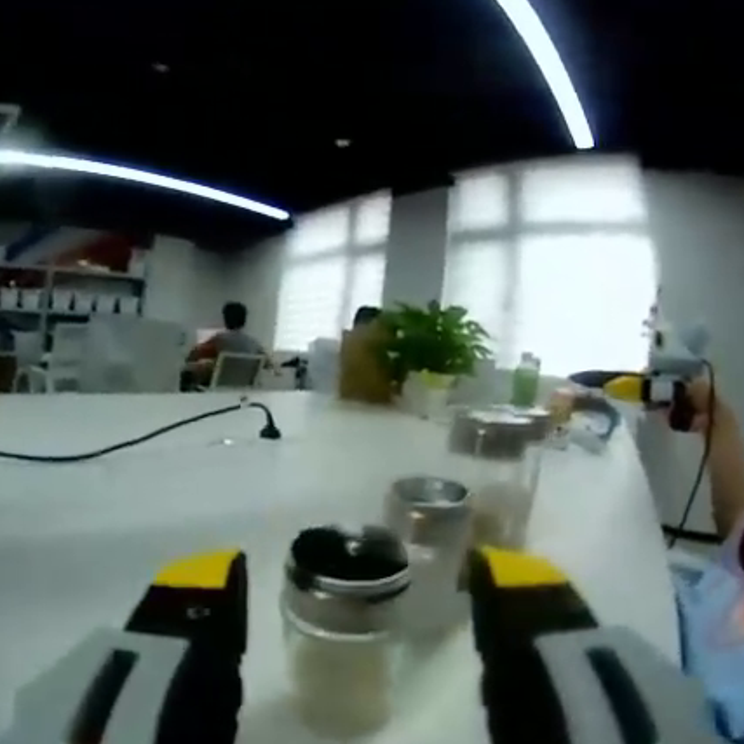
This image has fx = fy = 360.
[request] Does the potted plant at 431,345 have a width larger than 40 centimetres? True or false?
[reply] false
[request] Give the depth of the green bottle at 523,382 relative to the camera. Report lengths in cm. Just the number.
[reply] 85.7
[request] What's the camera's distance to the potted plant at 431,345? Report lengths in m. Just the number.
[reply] 1.091
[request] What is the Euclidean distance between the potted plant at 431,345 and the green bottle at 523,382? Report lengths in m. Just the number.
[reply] 0.328
